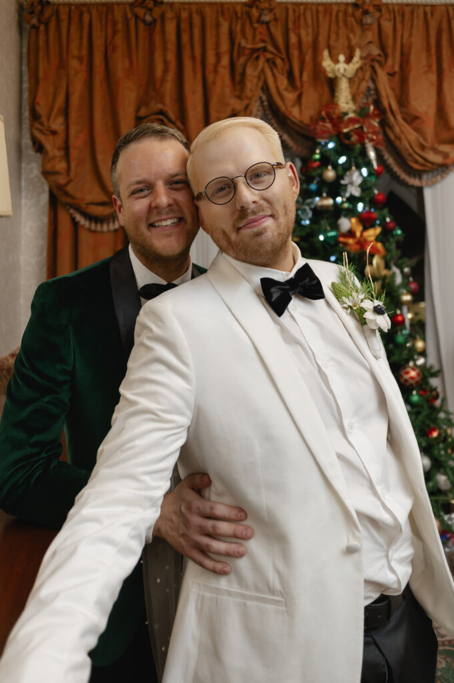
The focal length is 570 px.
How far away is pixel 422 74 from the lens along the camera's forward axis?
4367 millimetres

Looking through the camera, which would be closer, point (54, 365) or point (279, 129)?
point (54, 365)

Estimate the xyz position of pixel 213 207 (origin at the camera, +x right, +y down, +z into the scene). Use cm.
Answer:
(-3, -32, 137)

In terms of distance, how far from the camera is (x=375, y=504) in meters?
1.29

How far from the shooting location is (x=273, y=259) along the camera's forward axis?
1.40 m

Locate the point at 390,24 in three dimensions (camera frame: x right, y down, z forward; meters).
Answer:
(1.25, -2.42, 4.36)

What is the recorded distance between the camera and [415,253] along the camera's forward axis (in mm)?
4895

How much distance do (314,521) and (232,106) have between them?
147 inches

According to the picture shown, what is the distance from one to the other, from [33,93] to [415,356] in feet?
11.0

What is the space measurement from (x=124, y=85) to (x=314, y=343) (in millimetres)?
3533

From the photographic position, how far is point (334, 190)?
4.02 m

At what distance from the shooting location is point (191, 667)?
1.18 m

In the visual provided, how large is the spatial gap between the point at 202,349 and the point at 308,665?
662mm

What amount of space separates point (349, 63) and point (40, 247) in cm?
275

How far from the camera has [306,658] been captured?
3.73 ft

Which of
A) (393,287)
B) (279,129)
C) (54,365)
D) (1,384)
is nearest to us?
(54,365)

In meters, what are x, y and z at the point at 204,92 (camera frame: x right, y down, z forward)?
(-0.17, -1.87, 4.30)

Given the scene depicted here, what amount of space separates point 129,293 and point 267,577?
85cm

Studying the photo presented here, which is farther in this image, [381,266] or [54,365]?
[381,266]

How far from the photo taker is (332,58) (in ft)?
14.1

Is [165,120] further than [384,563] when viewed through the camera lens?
Yes

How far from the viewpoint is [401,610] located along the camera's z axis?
143 centimetres

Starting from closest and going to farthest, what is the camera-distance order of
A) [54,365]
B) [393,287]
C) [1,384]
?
1. [54,365]
2. [1,384]
3. [393,287]
